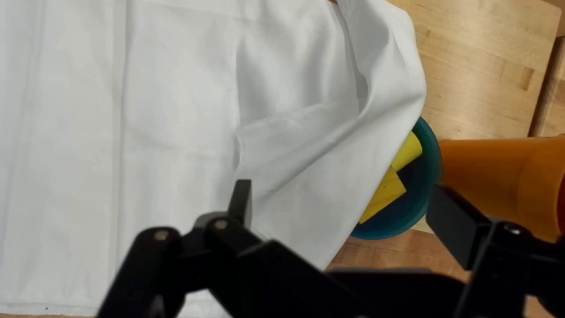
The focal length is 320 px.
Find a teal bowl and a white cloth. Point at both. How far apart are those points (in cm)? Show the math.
Teal bowl: at (397, 217), depth ≈ 29.6 cm
White cloth: at (173, 96), depth ≈ 29.3 cm
Gap across the image ≈ 23.1 cm
Depth gap = 29.6 - 29.3 = 0.3 cm
Distance = √(gap across the image² + depth gap²) = √(23.1² + 0.3²) = 23.1 cm
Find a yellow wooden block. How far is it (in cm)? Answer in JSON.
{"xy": [391, 189], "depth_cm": 27.2}
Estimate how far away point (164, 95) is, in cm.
29.1
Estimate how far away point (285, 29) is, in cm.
30.1
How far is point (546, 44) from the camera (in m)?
0.368
